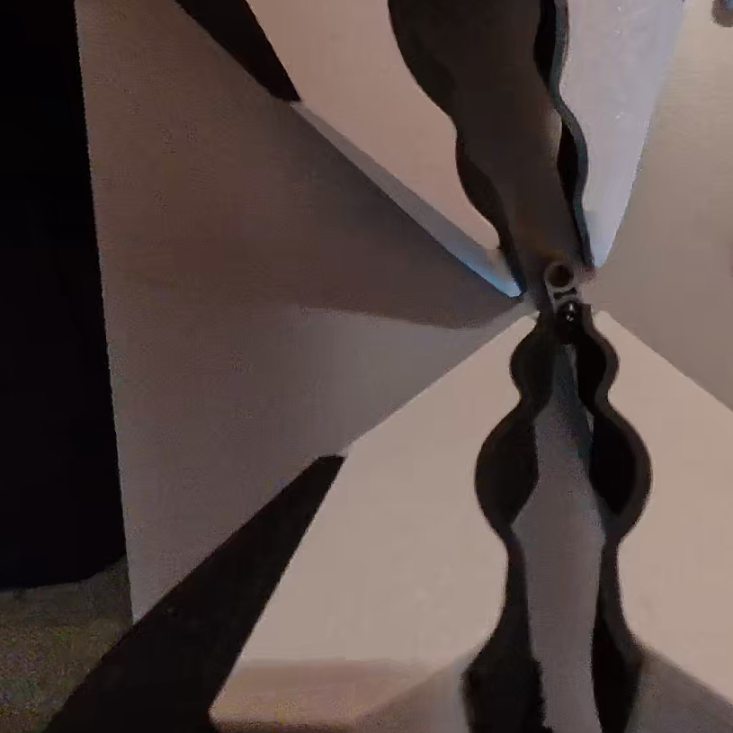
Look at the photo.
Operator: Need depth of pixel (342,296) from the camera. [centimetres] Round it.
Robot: about 18 cm
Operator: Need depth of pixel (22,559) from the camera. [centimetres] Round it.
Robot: about 36 cm
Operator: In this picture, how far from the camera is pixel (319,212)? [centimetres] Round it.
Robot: about 18 cm
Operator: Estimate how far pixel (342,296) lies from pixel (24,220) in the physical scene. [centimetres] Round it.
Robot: about 19 cm
